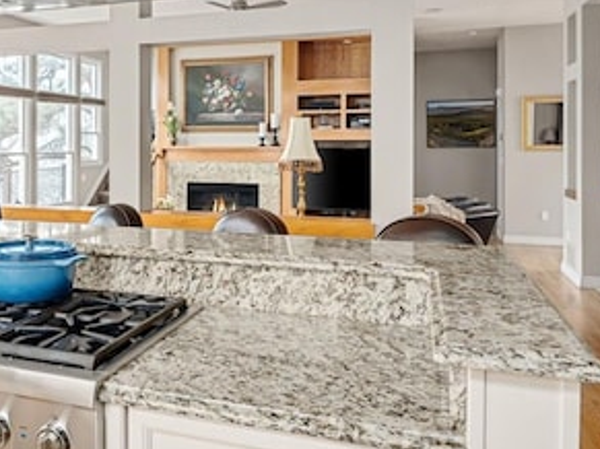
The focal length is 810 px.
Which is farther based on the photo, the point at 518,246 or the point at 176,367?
the point at 518,246

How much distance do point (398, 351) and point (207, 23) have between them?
367 centimetres

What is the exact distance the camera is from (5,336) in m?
1.50

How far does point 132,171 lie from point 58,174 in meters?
5.16

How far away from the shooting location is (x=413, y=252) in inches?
87.5

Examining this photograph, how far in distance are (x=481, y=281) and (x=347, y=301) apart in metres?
0.32

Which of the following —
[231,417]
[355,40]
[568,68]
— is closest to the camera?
[231,417]

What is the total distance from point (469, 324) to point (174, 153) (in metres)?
9.22

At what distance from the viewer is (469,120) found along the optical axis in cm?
1242

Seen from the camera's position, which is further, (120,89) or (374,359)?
(120,89)

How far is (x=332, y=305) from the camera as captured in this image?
6.59 feet

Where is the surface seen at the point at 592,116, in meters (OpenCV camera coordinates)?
(2.47, -0.91, 7.57)

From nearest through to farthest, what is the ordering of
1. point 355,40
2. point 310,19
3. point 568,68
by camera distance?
point 310,19 < point 568,68 < point 355,40

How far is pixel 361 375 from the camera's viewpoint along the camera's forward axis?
1.50m

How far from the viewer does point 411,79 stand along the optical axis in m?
4.62

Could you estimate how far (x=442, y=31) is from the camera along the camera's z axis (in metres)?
10.9

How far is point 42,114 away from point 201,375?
8.96 m

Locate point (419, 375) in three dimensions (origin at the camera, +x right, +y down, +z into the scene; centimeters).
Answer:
(22, 28, 153)

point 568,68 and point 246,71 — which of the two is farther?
point 246,71

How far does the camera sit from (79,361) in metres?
1.40

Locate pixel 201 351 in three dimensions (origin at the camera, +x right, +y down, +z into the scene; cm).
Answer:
(-20, 26, 162)

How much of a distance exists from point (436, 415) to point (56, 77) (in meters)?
9.54

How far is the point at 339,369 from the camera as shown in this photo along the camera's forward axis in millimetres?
1538
